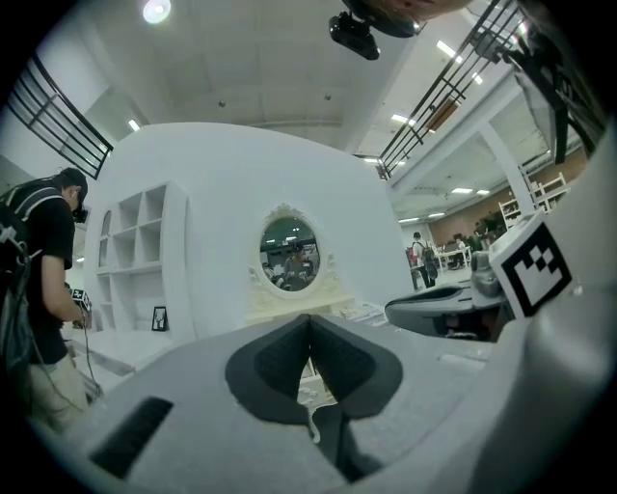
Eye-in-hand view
From where the picture was taken, point (297, 282) is about 1.038 metres away.
From where the picture was taken, point (415, 177) is about 2.898 metres away.
From where the picture was taken, point (174, 264) is about 0.786 metres away.
From where the picture was taken, point (347, 254) is about 1.119 metres away.
From where the picture was taken, point (419, 179) is about 2.870 metres away.
From where the picture was taken, point (351, 219) is about 1.192 metres away.
